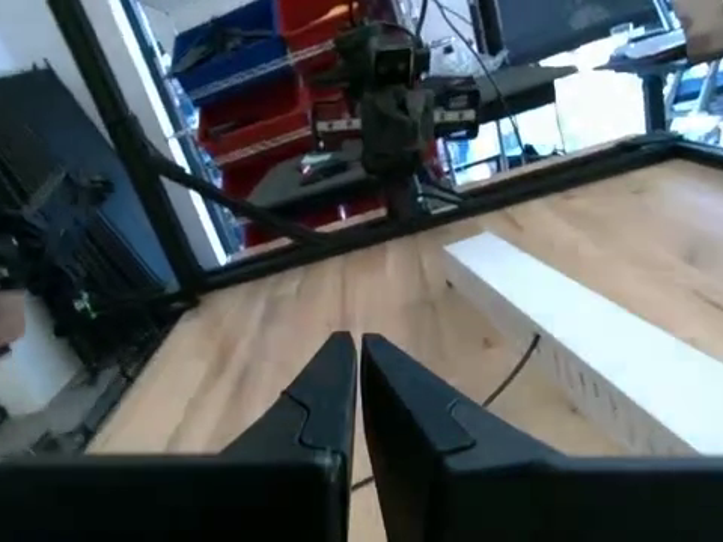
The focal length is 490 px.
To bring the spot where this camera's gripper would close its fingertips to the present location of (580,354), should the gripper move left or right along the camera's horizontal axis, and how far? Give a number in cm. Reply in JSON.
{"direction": "right", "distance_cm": 12.9}

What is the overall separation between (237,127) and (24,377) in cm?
162.8

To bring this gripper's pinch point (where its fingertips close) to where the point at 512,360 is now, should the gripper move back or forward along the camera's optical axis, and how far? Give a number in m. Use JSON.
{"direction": "forward", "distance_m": 0.293}

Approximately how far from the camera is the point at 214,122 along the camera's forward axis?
2537 millimetres

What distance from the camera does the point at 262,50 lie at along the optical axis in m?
2.42

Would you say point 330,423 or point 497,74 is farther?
point 497,74

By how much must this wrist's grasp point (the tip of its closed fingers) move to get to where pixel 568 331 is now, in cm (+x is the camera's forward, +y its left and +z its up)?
(21.7, -13.2, -2.0)

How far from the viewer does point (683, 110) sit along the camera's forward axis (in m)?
2.85

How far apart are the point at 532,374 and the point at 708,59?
2222mm

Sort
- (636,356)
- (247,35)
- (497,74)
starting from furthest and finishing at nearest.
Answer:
(247,35) > (497,74) > (636,356)

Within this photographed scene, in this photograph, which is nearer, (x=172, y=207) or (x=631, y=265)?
(x=631, y=265)

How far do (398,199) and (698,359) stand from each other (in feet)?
1.60

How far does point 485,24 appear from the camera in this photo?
1.47 meters

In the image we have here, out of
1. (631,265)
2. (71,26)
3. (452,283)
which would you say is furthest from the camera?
(71,26)

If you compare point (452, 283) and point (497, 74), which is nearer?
point (452, 283)

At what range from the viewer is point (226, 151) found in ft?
8.02

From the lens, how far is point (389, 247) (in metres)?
0.72

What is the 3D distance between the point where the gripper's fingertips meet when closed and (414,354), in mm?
347

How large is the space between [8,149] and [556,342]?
2.92m

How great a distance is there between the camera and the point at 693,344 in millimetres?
363

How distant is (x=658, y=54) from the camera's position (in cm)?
214.1

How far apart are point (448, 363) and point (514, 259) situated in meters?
0.11

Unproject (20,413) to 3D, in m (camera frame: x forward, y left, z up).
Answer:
(2.302, 1.727, -0.723)

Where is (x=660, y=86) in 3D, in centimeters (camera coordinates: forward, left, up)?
(230.0, -132.3, 82.1)

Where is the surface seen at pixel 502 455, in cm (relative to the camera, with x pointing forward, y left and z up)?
(5.9, -1.6, -2.2)

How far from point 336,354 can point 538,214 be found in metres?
0.62

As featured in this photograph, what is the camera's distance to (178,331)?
2.211 feet
